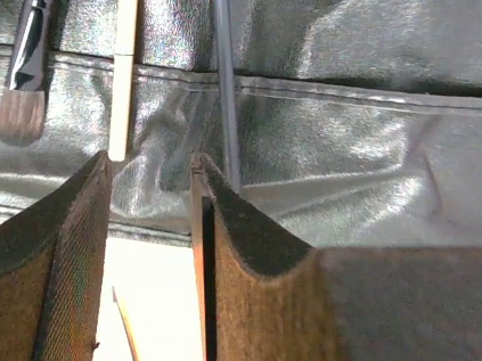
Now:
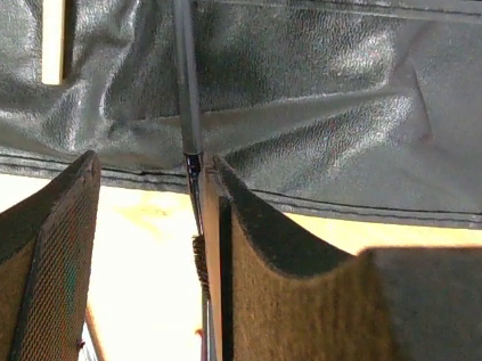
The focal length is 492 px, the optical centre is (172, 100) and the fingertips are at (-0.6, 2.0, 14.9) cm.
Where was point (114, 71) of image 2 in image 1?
[168, 149]
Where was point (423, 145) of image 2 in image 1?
[435, 217]
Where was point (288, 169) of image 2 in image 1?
[317, 234]
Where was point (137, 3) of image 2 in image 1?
[189, 95]
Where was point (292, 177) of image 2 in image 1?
[320, 242]
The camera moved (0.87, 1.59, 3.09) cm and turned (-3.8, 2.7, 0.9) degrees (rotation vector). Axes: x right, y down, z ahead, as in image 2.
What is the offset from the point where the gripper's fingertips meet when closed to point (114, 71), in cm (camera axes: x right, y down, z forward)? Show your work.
Same point in image 1: (168, 149)
Lens distortion: small
Without the rotation = (168, 149) rotated by (3.8, -2.7, -0.9) degrees = (145, 116)
Disparity in y = 116 - 71 = 45 px
Pixels from centre = 116 - 100 = 16 px
Depth = (focal length * move down - pixels from centre * move ahead) / disparity = (492 * 1.59 - 16 * 3.09) / 45 = (782.28 - 49.44) / 45 = 732.84 / 45 = 16.3 cm
Right of the camera = (x - centre x) * depth / focal length = (114 - 172) * 16.3 / 492 = -1.9 cm
Down from the camera = (y - centre y) * depth / focal length = (71 - 100) * 16.3 / 492 = -1.0 cm
Offset = (right, down, depth) - fingertips = (-1.9, -1.0, 16.3) - (-0.6, 2.0, 14.9) = (-1.3, -3.0, 1.4) cm
If I closed now, would that point be between the fingertips? no
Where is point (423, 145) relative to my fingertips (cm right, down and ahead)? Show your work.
Same point in image 1: (435, 217)
Lens distortion: small
Without the rotation = (435, 217) rotated by (3.8, -2.7, -0.9) degrees = (404, 177)
Disparity in y = 177 - 145 = 32 px
Pixels from centre = 177 - 100 = 77 px
Depth = (focal length * move down - pixels from centre * move ahead) / disparity = (492 * 1.59 - 77 * 3.09) / 32 = (782.28 - 237.93) / 32 = 544.35 / 32 = 17.0 cm
Right of the camera = (x - centre x) * depth / focal length = (423 - 172) * 17.0 / 492 = 8.7 cm
Down from the camera = (y - centre y) * depth / focal length = (145 - 100) * 17.0 / 492 = 1.6 cm
Offset = (right, down, depth) - fingertips = (8.7, 1.6, 17.0) - (-0.6, 2.0, 14.9) = (9.3, -0.4, 2.1) cm
If I closed now, would that point be between the fingertips? no
